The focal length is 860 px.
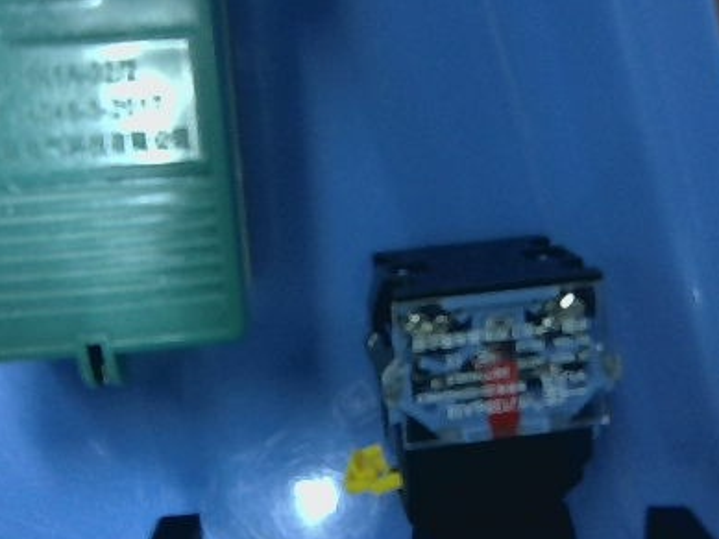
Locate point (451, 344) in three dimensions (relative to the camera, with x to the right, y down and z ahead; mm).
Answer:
(14, 11, 133)

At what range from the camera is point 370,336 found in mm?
145

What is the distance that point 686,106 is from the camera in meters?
0.125

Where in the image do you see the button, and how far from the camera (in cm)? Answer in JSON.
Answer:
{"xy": [498, 399], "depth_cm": 13.5}

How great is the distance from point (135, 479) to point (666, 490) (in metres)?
0.100

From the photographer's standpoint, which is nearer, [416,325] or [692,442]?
[416,325]

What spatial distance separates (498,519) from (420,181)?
0.191ft

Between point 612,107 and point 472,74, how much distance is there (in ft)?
0.085

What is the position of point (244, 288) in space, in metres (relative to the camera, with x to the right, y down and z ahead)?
(-0.017, 0.003, 0.127)

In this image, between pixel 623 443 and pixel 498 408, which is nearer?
pixel 498 408

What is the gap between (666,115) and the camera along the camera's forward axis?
0.126m

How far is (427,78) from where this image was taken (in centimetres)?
14.4

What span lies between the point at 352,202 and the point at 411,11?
0.111ft

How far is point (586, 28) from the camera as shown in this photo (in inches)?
4.99

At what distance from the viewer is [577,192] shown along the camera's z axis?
14.6 centimetres

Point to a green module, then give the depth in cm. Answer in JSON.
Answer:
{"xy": [61, 159], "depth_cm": 11.4}

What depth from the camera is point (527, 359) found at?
134 mm

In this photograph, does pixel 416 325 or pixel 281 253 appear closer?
pixel 416 325

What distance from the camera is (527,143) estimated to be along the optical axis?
5.87 inches
